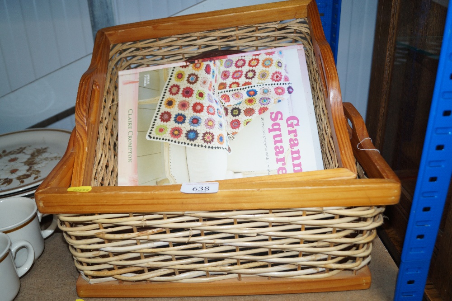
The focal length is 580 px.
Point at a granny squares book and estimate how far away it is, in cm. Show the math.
Position in the image: (218, 118)
Endpoints: (118, 133), (312, 105)
Apparent size = √((312 − 118)² + (133 − 105)²) = 196 px
Actual size ≈ 24.0 cm
Depth = focal length × actual size / apparent size = 580 × 24.0 / 196 = 71.0 cm
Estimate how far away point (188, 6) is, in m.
0.851
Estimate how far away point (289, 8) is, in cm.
73.8
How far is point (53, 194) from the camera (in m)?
0.579
